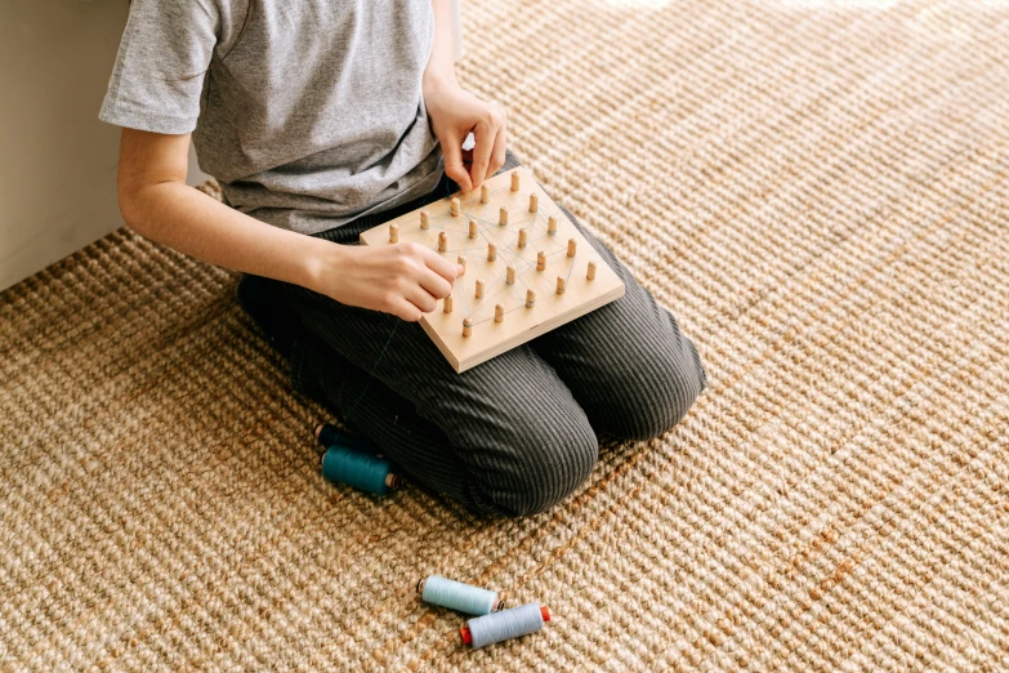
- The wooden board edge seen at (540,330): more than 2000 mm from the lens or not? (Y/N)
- N
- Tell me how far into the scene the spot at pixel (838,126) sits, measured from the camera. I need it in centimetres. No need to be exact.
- 158 cm
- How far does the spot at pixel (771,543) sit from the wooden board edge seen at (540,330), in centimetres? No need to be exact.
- 26 cm
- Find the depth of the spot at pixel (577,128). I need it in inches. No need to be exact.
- 62 in
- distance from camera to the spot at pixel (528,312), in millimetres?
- 1229 mm
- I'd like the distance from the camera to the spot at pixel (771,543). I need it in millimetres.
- 1258 mm
